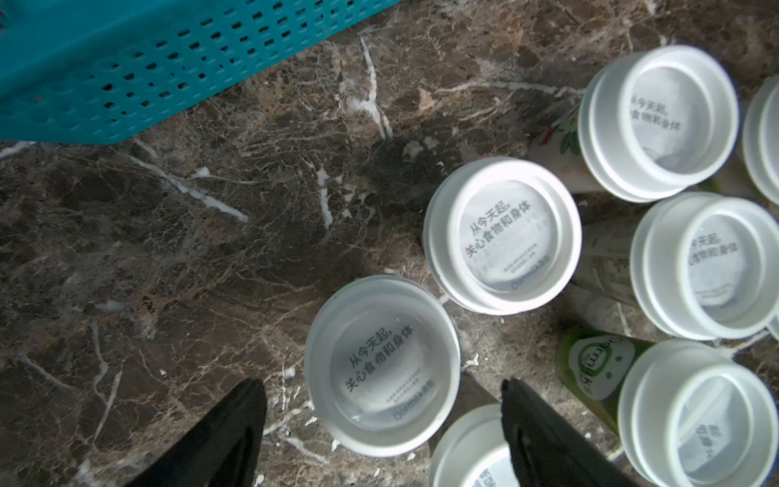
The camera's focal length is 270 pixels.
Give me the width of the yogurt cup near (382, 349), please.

Looks like 6.5 centimeters.

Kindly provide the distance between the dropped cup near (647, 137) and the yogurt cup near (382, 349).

Just about 16.8 centimeters.

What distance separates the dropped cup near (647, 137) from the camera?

The depth is 14.1 centimeters.

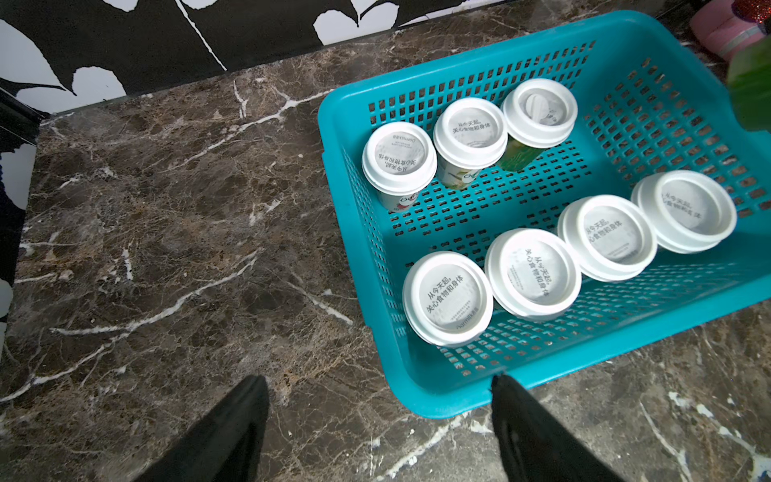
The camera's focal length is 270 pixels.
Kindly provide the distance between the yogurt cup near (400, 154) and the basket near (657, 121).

Just about 26.9 centimeters.

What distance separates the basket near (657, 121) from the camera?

The depth is 27.7 centimeters.

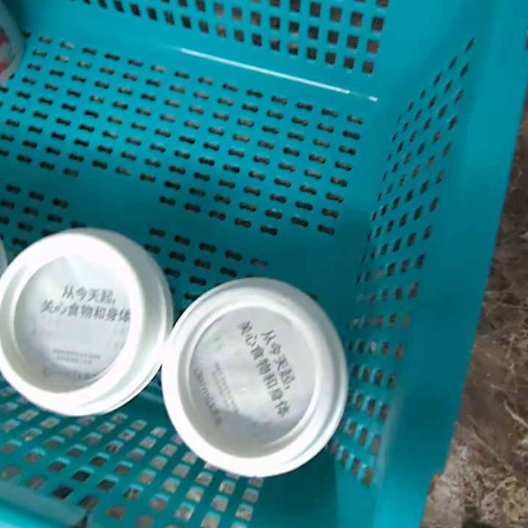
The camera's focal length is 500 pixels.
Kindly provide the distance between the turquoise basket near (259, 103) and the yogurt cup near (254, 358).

Just about 15.4 centimeters.

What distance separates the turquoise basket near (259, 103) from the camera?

The depth is 29.2 centimeters.

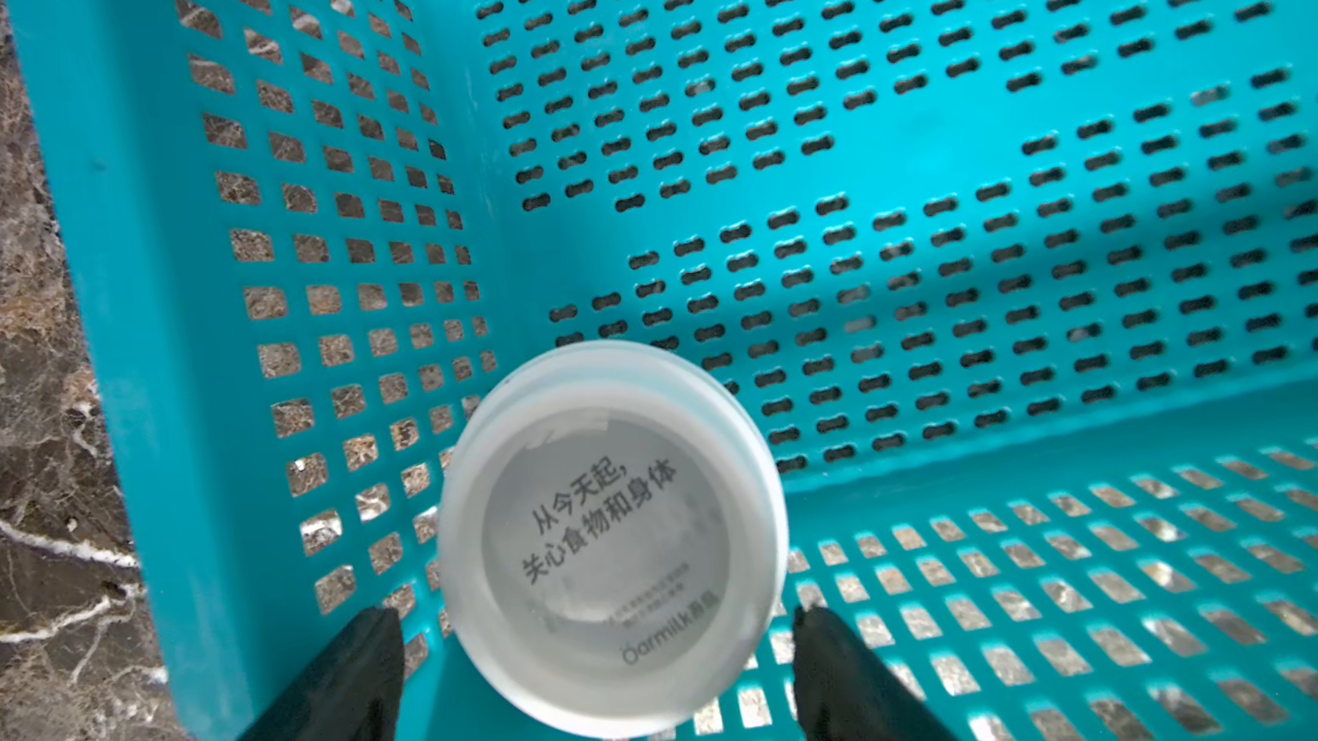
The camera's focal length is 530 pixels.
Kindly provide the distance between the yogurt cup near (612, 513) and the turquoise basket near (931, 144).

Just about 14.3 centimeters.

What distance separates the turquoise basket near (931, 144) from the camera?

The depth is 16.1 centimeters.

